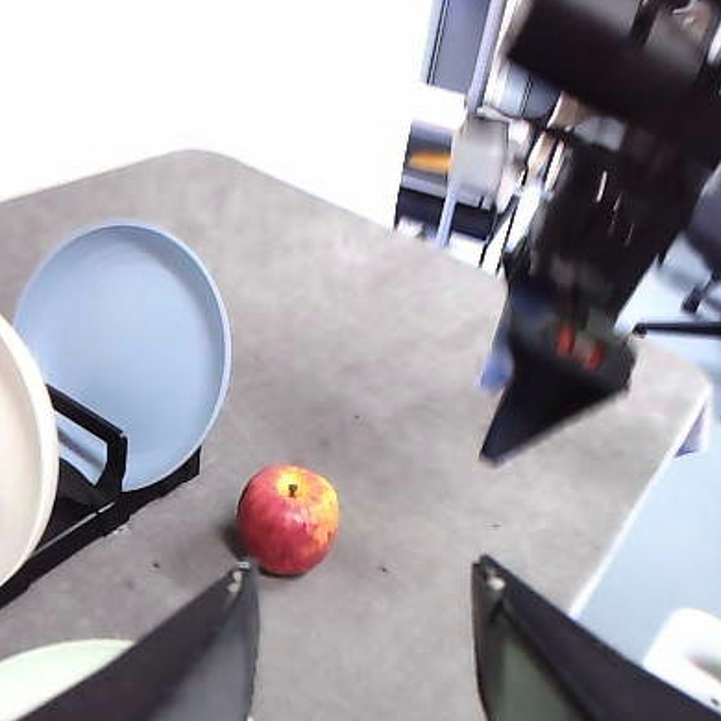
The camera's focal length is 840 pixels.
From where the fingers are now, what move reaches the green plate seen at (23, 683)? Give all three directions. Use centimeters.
19.9 centimetres to the left / 24.3 centimetres down / 28.8 centimetres forward

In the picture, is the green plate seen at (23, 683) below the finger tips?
yes

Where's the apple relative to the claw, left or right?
left

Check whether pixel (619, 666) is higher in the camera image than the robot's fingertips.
no

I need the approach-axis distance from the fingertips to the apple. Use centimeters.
39.5 centimetres

